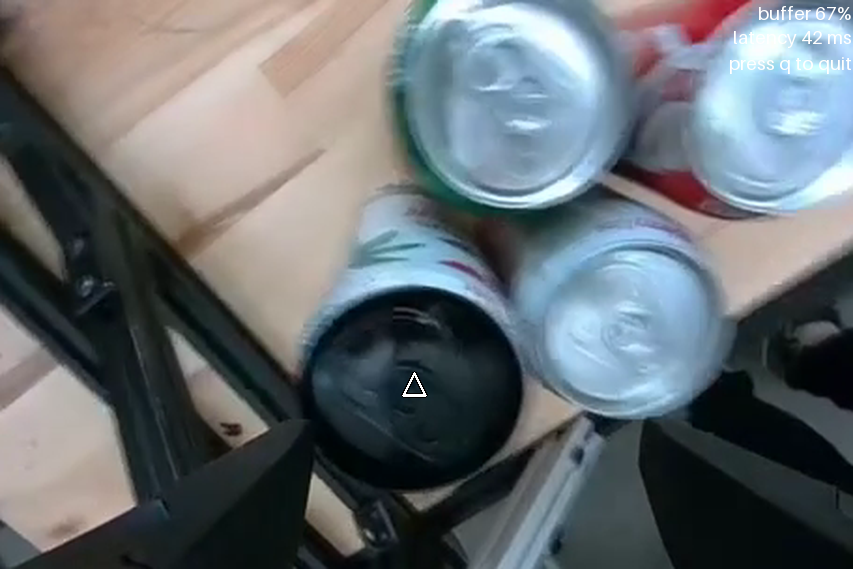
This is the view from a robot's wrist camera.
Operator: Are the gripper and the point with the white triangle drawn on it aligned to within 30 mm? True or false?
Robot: true
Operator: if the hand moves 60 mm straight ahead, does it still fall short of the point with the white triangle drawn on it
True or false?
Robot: false
